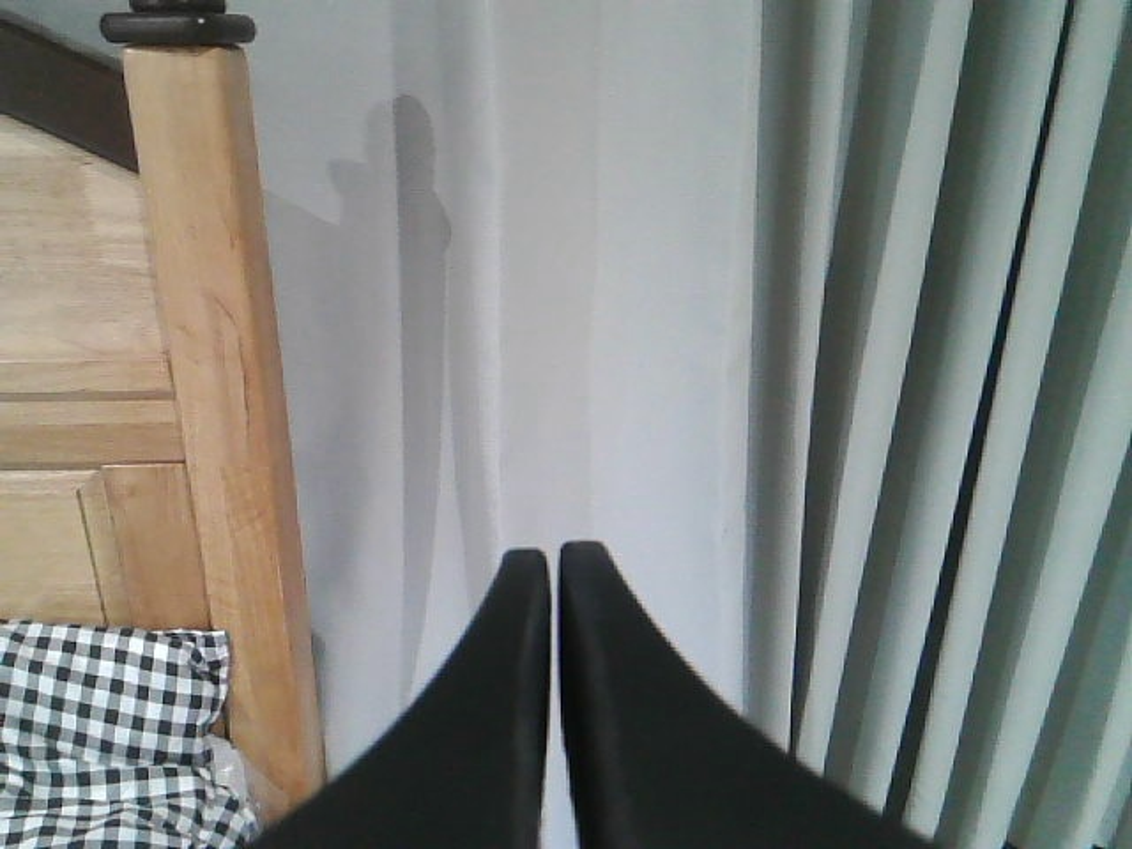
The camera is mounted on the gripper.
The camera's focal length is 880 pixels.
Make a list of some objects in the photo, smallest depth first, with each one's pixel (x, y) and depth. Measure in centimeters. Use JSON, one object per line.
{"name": "black white checkered cloth", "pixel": [103, 731], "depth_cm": 66.8}
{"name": "wooden bed frame", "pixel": [147, 480], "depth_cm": 67.2}
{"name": "white curtain", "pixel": [816, 315], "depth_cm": 81.1}

